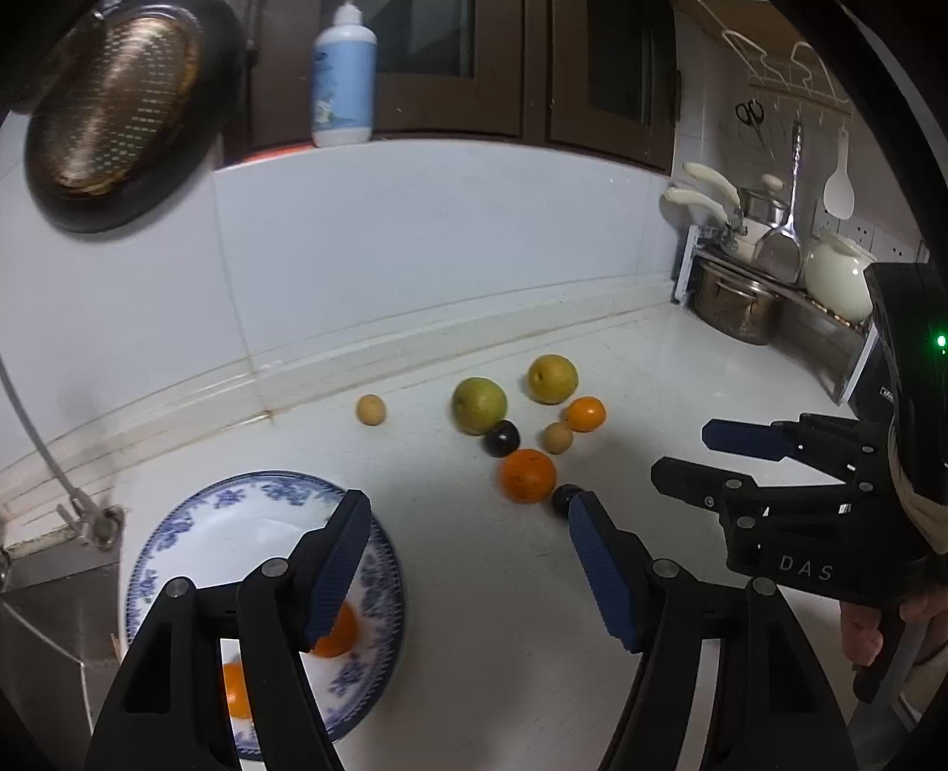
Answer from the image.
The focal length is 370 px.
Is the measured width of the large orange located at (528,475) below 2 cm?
No.
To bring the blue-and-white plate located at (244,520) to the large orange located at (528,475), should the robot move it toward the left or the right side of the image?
Right.
